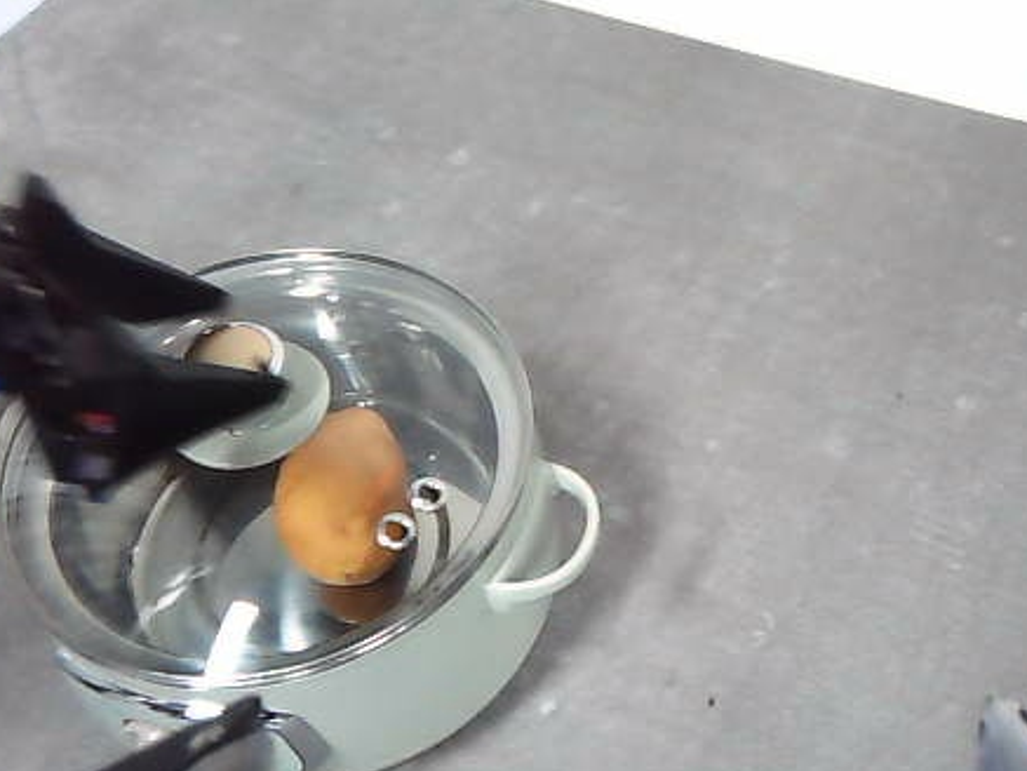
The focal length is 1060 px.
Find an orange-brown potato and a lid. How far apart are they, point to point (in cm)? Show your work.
Orange-brown potato: pixel (339, 485), depth ≈ 50.7 cm
Lid: pixel (172, 581), depth ≈ 55.4 cm
Offset across the image ≈ 11.1 cm
Depth offset = 55.4 − 50.7 = 4.7 cm
Distance = √(offset across the image² + depth offset²) = √(11.1² + 4.7²) = 12.1 cm
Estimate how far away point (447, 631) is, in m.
0.453
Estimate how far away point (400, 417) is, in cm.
56.3
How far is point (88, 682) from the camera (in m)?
0.453
